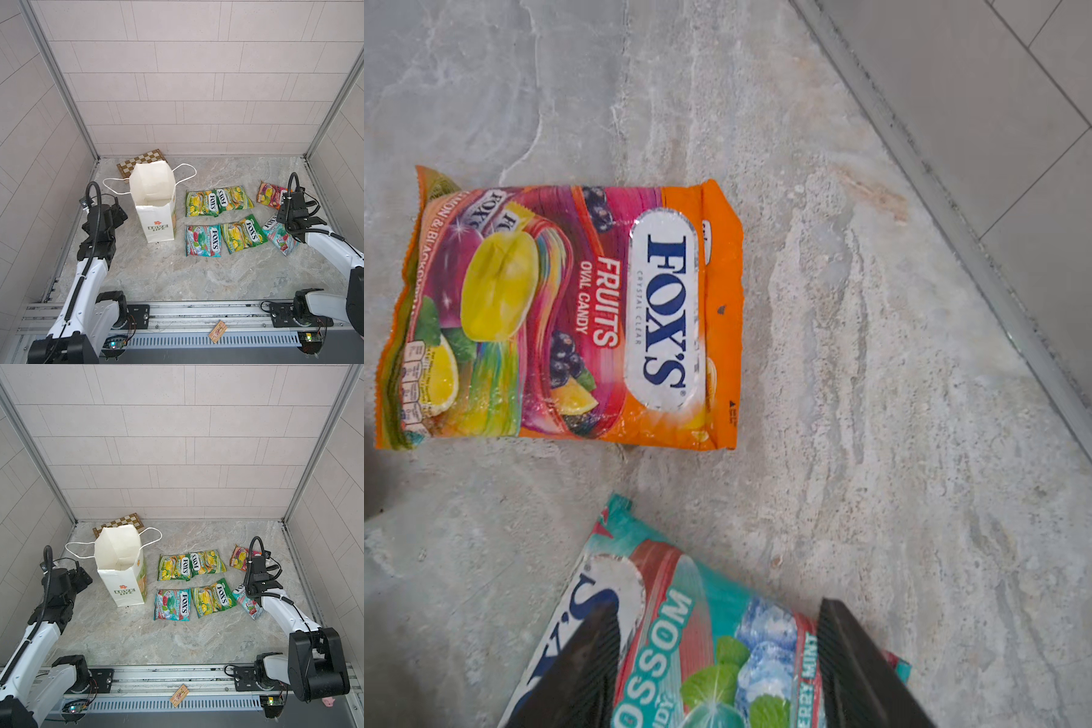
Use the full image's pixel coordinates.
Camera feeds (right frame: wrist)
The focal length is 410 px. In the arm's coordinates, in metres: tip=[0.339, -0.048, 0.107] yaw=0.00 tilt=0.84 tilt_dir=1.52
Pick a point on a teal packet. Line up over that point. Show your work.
Teal packet: pixel (708, 668)
Where the gripper would land: (700, 599)
Error right in the picture ≈ 0.003 m
Error up in the picture ≈ -0.023 m
Picture right, in the arm's axes = (cos(yaw), sin(yaw)) = (cos(0.00), sin(0.00)) = (1.000, 0.000)
Picture up, in the arm's axes = (-sin(yaw), cos(yaw)) = (0.000, 1.000)
Move = error right × picture right + error up × picture up = 0.003 × (1.000, 0.000) + (-0.023) × (0.000, 1.000) = (0.003, -0.023) m
New position = tip + move = (0.339, -0.048) + (0.003, -0.023) = (0.342, -0.071) m
Length of the move = √(0.003² + (-0.023)²) = 0.023 m
Lined up already (within 0.02 m)? 0.023 ≥ 0.02, so no
